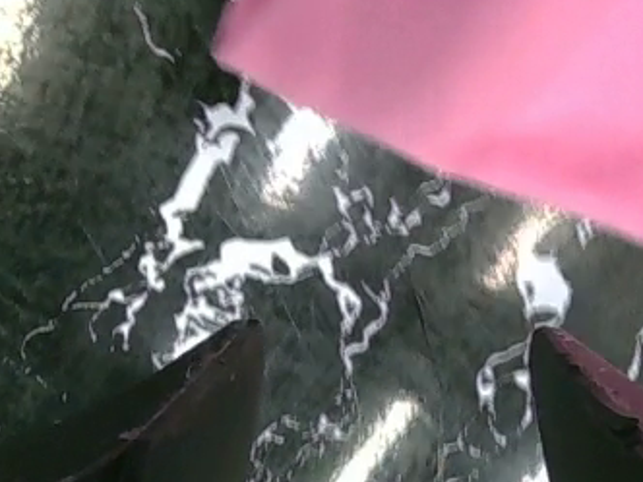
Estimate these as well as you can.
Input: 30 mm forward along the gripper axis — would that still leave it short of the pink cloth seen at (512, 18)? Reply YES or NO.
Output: YES
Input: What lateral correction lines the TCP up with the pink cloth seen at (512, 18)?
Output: right by 24 mm
